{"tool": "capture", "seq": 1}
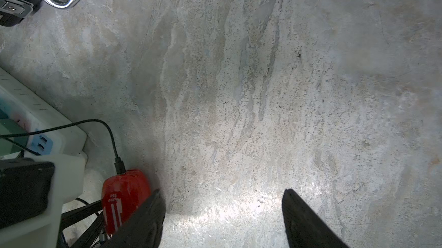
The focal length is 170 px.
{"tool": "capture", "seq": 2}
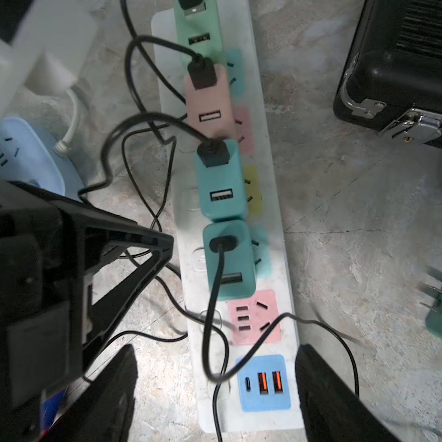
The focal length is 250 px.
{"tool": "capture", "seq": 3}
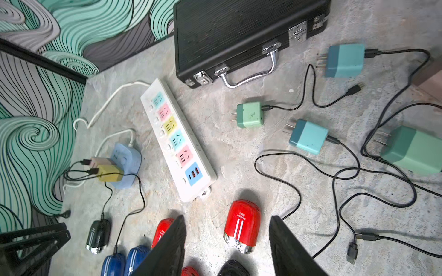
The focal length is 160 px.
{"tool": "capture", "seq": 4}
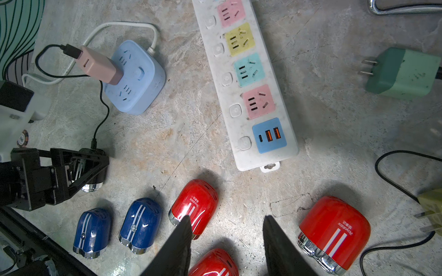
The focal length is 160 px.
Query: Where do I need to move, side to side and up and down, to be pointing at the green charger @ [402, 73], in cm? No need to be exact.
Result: 19 centimetres right, 7 centimetres up
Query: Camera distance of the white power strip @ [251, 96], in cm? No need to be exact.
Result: approx. 20 centimetres
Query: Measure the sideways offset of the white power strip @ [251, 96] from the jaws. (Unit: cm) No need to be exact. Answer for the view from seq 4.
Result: 3 centimetres right
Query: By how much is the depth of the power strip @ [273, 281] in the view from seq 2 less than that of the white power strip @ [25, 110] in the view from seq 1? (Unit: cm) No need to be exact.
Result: 5 centimetres
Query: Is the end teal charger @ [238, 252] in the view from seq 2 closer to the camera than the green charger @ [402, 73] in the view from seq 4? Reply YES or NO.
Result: YES
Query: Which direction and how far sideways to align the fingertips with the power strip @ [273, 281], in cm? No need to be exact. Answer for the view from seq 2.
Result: 4 centimetres right
